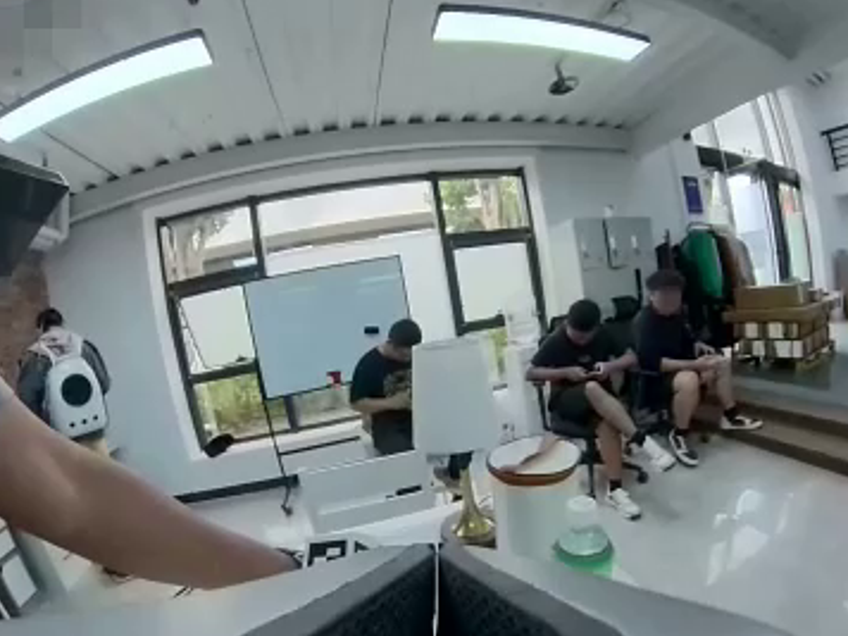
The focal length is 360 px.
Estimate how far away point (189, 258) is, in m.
2.851
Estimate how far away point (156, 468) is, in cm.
273.2
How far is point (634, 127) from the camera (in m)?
3.106
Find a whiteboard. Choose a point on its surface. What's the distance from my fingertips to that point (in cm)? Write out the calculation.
Where the fingertips would meet: at (410, 539), depth: about 10.7 cm
Whiteboard: at (313, 318), depth: about 258.8 cm
Ahead = object depth - fingertip depth = 258.8 - 10.7 = 248.1 cm
Right of the fingertips: about -88.0 cm
Down from the fingertips: about -43.6 cm
Straight-line distance = sqrt(ahead^2 + right^2 + down^2) = sqrt(248.1^2 + (-88.0)^2 + (-43.6)^2) = 266.8 cm
